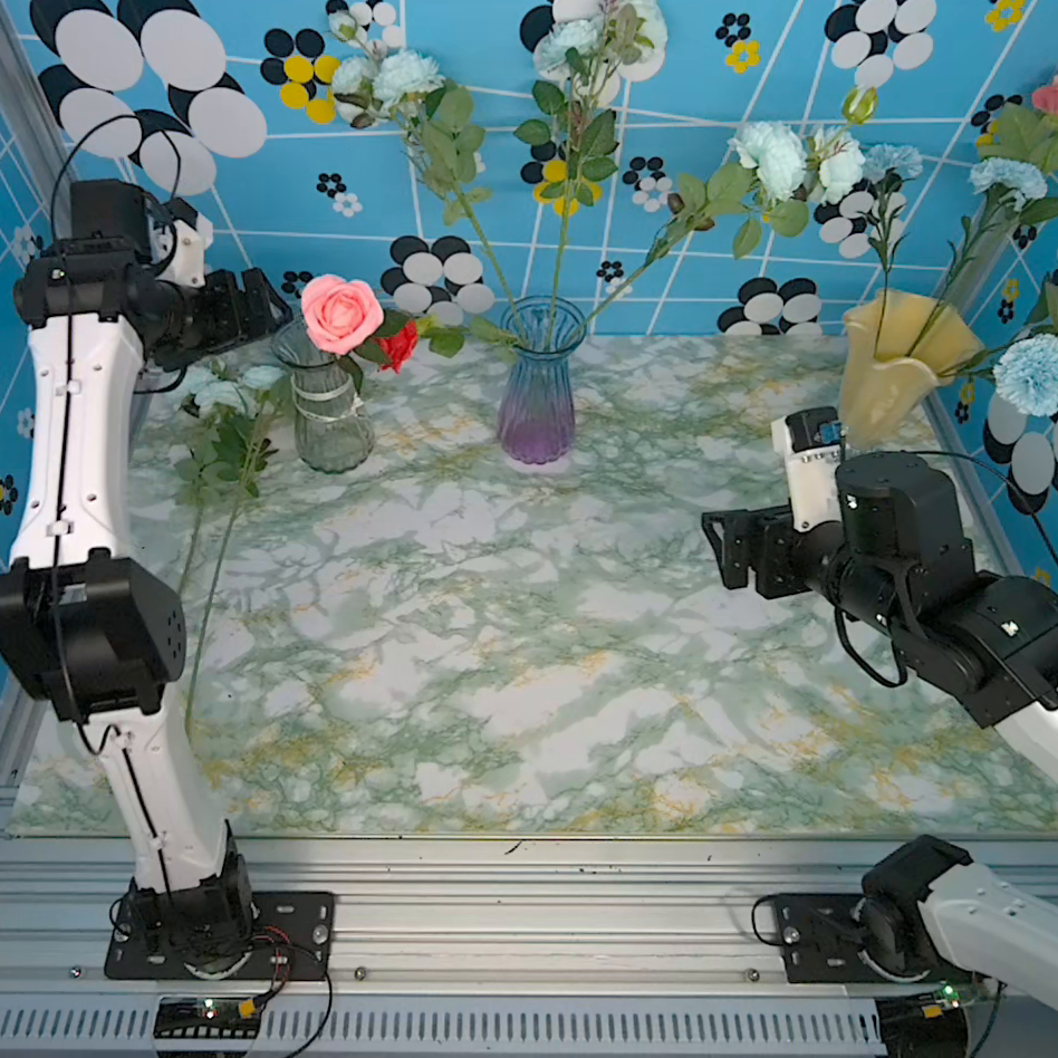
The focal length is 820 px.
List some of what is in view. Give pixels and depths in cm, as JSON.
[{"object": "purple blue glass vase", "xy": [539, 404], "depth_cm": 107.7}, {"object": "yellow fluted glass vase", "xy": [895, 347], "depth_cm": 100.1}, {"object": "pink and blue flower bunch", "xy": [1036, 346], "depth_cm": 74.3}, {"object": "red rose stem", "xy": [451, 339], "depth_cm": 88.4}, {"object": "aluminium base rail", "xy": [444, 949], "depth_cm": 75.3}, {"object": "small green circuit board", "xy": [173, 1018], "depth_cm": 73.2}]
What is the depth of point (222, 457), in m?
1.06
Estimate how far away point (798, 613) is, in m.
0.96
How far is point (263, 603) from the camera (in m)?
0.97
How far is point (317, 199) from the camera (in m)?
1.07
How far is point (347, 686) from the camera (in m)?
0.92
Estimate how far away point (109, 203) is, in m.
0.64
